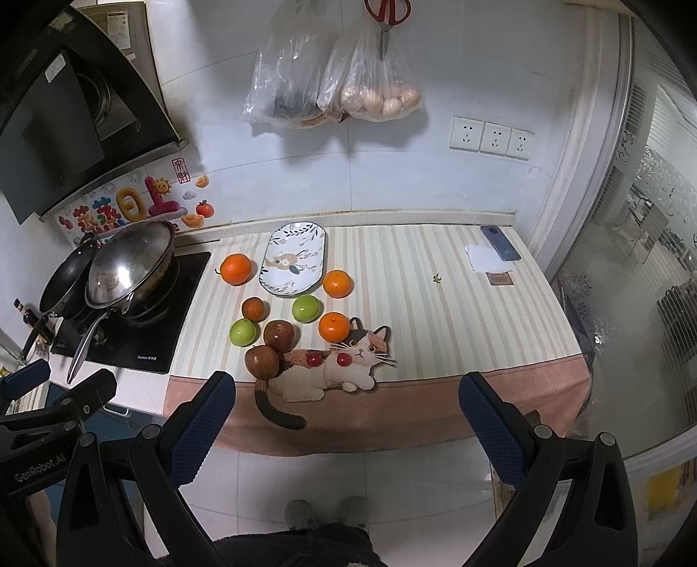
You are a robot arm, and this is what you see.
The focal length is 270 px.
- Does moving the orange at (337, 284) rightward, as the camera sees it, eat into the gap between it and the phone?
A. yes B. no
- A
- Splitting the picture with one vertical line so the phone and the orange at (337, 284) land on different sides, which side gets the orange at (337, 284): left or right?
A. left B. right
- A
